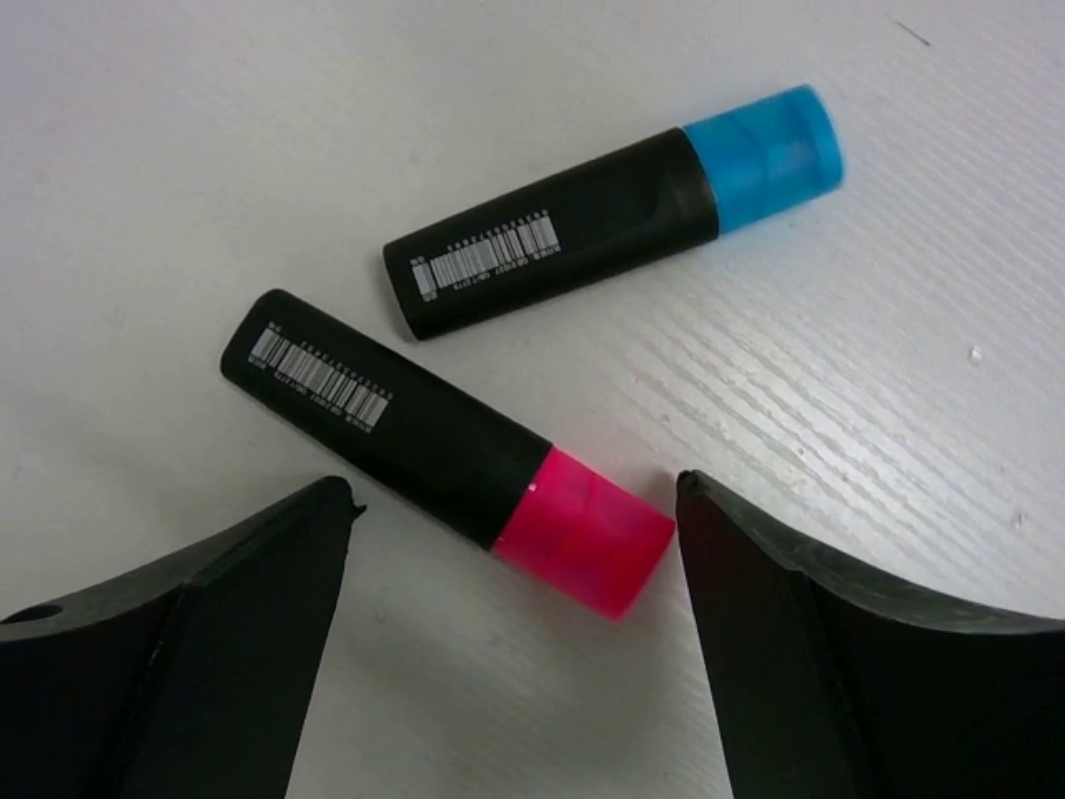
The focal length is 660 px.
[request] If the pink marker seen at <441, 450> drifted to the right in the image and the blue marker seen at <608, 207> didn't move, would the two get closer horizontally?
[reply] yes
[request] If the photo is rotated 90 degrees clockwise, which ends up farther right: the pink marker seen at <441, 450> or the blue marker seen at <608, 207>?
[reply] the blue marker
